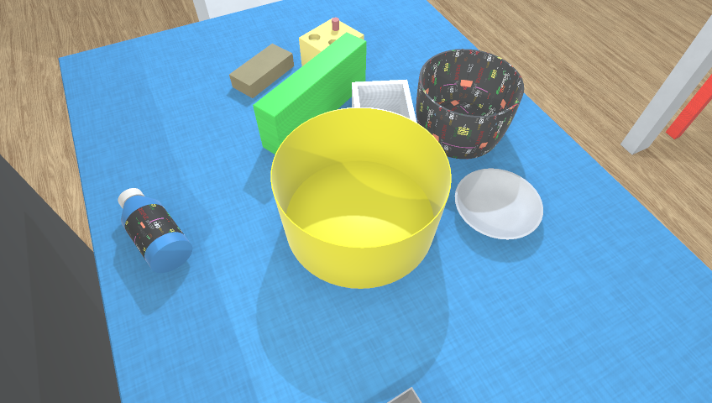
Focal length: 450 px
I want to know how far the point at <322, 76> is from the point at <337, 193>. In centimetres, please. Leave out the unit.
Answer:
16.8
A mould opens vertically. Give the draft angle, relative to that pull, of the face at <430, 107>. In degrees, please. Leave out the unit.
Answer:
0
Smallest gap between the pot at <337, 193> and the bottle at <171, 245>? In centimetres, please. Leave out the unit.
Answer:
11.1
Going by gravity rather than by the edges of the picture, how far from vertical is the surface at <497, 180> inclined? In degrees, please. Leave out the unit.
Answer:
53
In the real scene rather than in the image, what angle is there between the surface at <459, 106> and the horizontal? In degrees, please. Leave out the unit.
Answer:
0
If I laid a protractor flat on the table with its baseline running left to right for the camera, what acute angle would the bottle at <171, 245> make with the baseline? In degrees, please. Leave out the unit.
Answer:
49
